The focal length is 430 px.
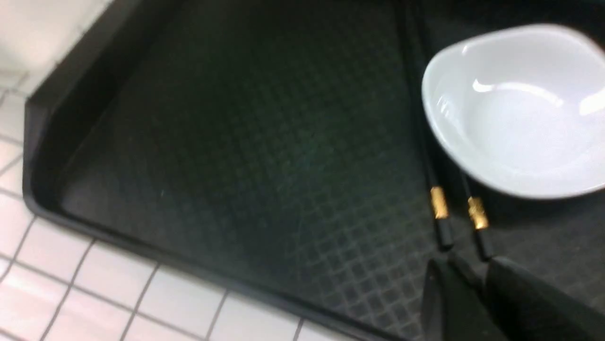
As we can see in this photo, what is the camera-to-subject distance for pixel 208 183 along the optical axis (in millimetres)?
303

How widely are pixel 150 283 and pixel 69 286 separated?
5.3 cm

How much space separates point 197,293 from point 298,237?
0.07 m

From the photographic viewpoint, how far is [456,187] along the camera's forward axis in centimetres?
28.7

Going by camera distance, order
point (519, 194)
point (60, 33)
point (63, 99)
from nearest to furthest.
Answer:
point (519, 194) → point (63, 99) → point (60, 33)

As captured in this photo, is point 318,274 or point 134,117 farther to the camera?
point 134,117

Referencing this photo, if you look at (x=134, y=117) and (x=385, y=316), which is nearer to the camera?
(x=385, y=316)

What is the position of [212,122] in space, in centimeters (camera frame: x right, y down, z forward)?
(-7.5, -4.2, 32.7)

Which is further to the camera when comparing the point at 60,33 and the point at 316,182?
the point at 60,33

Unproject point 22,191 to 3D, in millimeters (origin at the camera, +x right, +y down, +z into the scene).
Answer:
(-208, 10, 310)

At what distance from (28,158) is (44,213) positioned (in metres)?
0.04

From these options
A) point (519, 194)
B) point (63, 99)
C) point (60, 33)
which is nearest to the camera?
point (519, 194)

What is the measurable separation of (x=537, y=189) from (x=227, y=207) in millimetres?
194

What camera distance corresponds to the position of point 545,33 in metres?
0.30

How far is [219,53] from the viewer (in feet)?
1.18

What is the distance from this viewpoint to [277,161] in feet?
1.01

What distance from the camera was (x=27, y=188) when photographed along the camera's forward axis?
0.30 meters

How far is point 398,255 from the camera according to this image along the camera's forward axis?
269 millimetres

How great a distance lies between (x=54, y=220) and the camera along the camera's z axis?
0.957 feet

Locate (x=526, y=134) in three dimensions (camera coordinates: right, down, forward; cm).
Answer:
(14.7, -3.0, 29.5)

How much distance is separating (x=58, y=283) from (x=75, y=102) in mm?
129

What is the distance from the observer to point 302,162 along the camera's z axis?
12.03 inches

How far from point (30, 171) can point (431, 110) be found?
276mm
